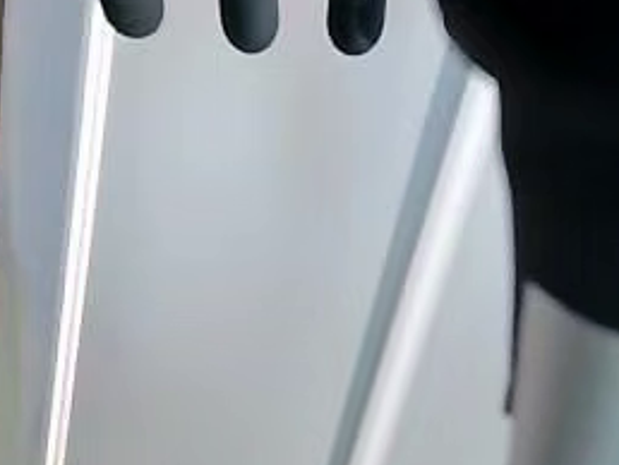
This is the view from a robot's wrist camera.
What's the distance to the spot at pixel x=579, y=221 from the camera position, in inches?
2.6 in.
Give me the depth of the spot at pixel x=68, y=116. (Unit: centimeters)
30.5 cm, roughly.
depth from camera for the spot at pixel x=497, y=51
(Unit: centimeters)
That's 6.5 cm.
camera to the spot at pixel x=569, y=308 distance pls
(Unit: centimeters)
I'd estimate 7.1 cm.
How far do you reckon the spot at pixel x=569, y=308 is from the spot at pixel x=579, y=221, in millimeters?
It comes to 10 mm.
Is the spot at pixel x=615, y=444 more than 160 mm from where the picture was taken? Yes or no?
No
